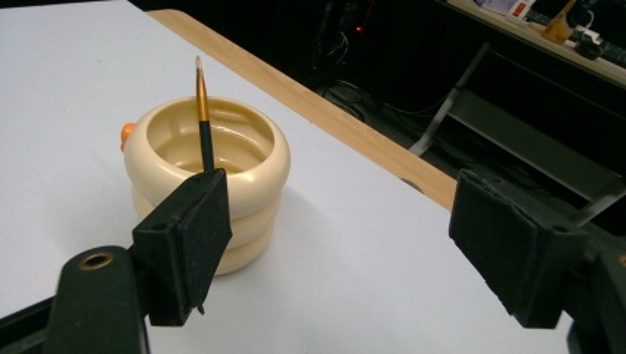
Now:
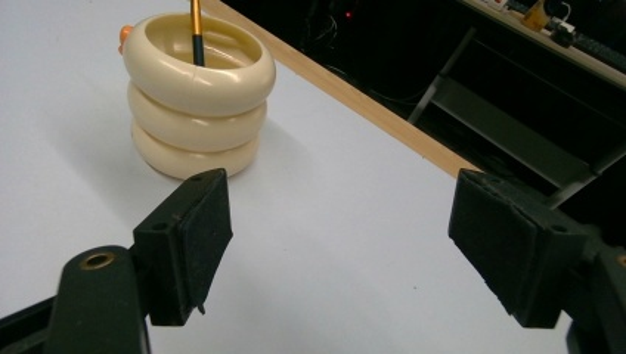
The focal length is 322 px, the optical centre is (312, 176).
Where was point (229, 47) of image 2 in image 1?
[239, 124]
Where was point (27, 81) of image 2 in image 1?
[34, 164]
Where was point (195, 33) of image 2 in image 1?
[202, 119]
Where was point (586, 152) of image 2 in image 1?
[619, 163]
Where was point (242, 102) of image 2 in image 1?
[255, 203]
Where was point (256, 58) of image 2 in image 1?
[268, 138]
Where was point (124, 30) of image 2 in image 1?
[126, 128]
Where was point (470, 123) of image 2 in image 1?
[489, 135]
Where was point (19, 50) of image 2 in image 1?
[28, 128]
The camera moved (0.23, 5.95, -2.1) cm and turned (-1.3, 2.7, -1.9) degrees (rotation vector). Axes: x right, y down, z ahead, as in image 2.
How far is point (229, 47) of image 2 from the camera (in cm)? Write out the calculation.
Same point in image 1: (239, 124)
Lens distortion: small
Corrected for the turn = (239, 124) rotated by (1.3, -2.7, 1.9) degrees = (224, 113)
Parallax in y = 113 - 47 = 66 px
Pixels from centre = 113 - 176 = -63 px
Depth = (focal length · move down - pixels from centre · move ahead) / parallax = (322 · 5.95 - (-63) · (-2.1)) / 66 = (1915.9 - 132.3) / 66 = 1783.6 / 66 = 27.0 cm
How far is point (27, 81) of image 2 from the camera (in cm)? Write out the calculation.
Same point in image 1: (34, 164)
Lens distortion: small
Corrected for the turn = (34, 164) rotated by (1.3, -2.7, 1.9) degrees = (7, 146)
Parallax in y = 146 - 81 = 65 px
Pixels from centre = 146 - 176 = -30 px
Depth = (focal length · move down - pixels from centre · move ahead) / parallax = (322 · 5.95 - (-30) · (-2.1)) / 65 = (1915.9 - 63) / 65 = 1852.9 / 65 = 28.5 cm
